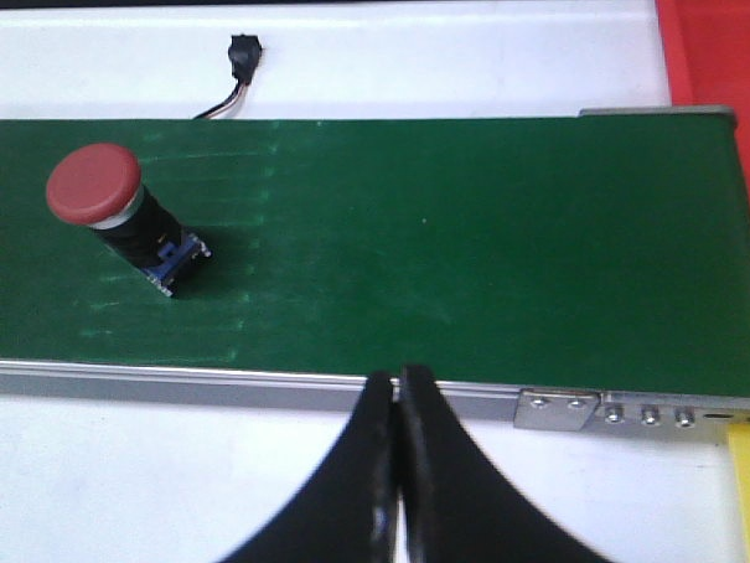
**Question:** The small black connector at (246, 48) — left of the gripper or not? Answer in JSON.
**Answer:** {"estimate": true}

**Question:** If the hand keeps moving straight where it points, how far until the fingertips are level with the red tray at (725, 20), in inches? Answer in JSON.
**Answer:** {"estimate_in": 14.6}

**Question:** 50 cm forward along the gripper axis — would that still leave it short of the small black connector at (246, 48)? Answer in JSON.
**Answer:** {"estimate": false}

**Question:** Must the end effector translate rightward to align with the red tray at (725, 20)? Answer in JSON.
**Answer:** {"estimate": true}

